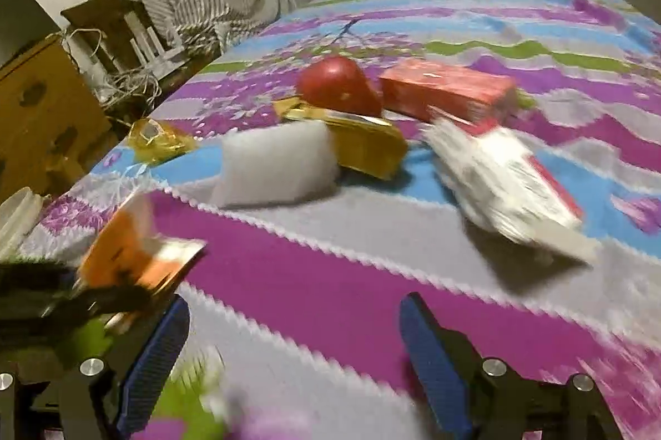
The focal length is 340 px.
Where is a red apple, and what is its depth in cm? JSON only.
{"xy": [339, 88], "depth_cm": 26.4}
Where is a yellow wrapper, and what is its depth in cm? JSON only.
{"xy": [159, 141], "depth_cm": 36.4}
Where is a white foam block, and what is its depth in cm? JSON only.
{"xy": [278, 163], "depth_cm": 22.5}
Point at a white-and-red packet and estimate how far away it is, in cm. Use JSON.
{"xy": [511, 185], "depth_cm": 14.3}
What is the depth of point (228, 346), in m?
0.168
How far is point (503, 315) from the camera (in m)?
0.132
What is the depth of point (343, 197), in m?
0.235
